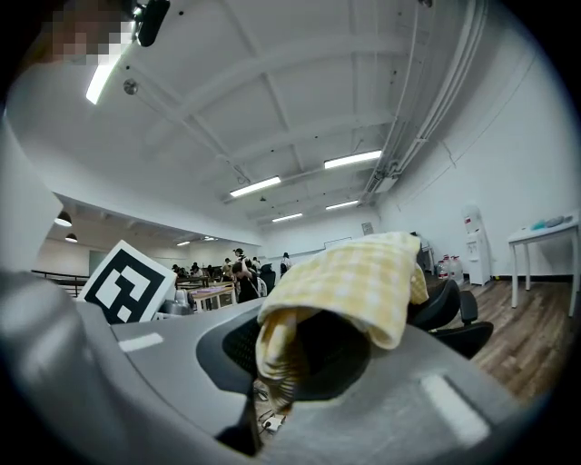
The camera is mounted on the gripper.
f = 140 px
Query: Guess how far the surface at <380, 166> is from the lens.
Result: 3.162 m
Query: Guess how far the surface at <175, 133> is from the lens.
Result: 1.910 m
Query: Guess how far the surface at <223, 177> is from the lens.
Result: 3.366 m
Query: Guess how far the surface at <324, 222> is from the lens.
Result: 5.439 m
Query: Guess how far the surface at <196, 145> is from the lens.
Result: 2.338 m
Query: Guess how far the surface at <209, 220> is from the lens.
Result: 3.602 m
